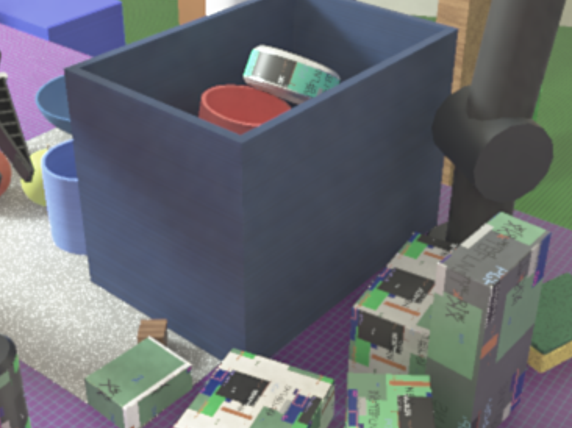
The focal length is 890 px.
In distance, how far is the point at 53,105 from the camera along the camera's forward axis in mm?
1126

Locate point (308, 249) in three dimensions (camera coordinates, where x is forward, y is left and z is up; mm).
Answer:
(756, -19, -29)

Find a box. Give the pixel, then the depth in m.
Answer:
(138, 385), 0.702 m

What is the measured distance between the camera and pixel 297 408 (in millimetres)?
668

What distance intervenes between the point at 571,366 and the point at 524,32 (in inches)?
11.25

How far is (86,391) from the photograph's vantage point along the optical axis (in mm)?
715

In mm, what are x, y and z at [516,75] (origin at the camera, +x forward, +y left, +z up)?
(729, -190, 114)

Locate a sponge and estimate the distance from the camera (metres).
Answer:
[569, 321], 0.773 metres

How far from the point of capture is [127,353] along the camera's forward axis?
0.732 m

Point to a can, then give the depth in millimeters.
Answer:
(288, 75), 774 millimeters

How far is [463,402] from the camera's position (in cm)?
64.5

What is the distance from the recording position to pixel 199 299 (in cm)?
74.8

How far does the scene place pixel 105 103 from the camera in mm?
720

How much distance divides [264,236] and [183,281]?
9.7 cm

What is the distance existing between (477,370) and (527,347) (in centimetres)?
8.7

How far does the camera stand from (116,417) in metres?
0.698
